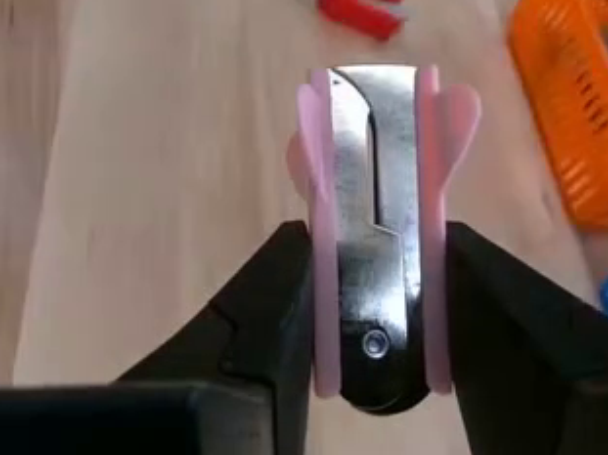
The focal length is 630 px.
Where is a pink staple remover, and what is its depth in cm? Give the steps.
Pixel: (386, 127)
Endpoints: (355, 404), (391, 68)
Apparent span = √((391 − 355)² + (404 − 68)²) = 338 px
Actual span ≈ 5.3 cm
Distance from the camera = focal length × actual span ÷ apparent span = 630 × 5.3 ÷ 338 = 9.9 cm
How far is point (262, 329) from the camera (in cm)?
6.9
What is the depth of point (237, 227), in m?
0.22
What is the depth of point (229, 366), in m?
0.06
